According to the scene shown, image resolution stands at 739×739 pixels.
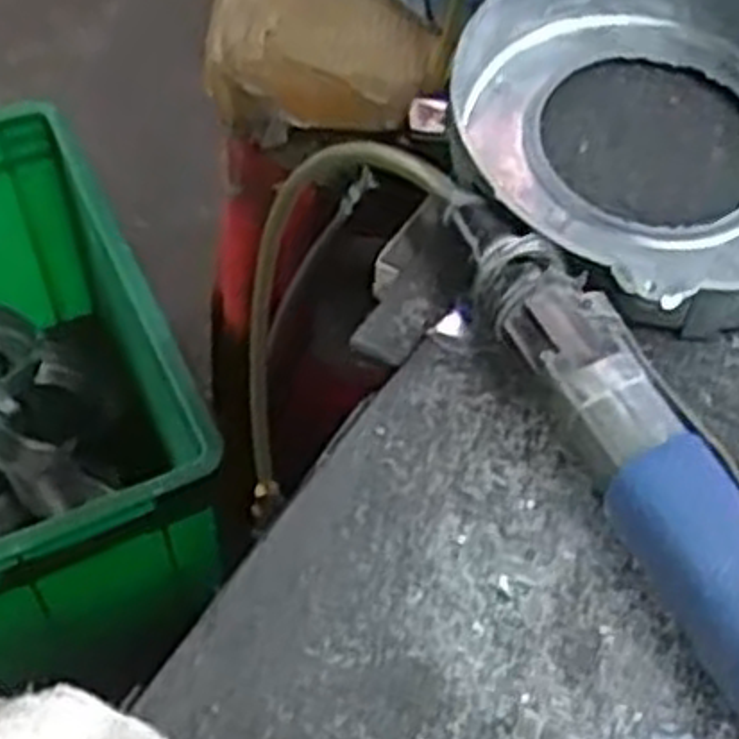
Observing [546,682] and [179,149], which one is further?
[179,149]

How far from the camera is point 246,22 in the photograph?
32.03 inches

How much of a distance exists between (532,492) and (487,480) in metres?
0.013

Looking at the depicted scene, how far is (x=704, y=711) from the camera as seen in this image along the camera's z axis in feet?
1.054

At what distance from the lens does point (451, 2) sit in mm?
765

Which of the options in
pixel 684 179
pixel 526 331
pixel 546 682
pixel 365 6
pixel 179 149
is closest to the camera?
pixel 546 682

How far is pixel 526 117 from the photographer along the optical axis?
0.453 m

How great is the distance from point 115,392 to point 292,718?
941 millimetres

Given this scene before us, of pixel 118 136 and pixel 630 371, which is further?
pixel 118 136

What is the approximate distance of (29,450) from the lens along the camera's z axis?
1.143 metres

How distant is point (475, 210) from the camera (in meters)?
0.396

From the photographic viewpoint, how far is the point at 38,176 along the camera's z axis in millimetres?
1162

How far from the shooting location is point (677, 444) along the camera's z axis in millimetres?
336

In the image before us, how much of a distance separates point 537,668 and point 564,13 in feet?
0.827

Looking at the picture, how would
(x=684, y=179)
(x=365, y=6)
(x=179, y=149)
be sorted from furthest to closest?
(x=179, y=149), (x=365, y=6), (x=684, y=179)

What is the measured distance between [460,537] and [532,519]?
0.021m

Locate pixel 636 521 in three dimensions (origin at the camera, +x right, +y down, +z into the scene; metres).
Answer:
(0.071, 0.040, 0.329)

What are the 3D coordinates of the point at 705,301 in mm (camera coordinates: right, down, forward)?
(103, -21, 384)

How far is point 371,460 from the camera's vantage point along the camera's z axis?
1.197 feet

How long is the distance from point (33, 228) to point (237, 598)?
928 millimetres

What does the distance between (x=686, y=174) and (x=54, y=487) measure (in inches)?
31.43

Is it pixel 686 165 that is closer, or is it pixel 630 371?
pixel 630 371

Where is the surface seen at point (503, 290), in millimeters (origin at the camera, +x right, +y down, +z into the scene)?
(40, -23, 374)
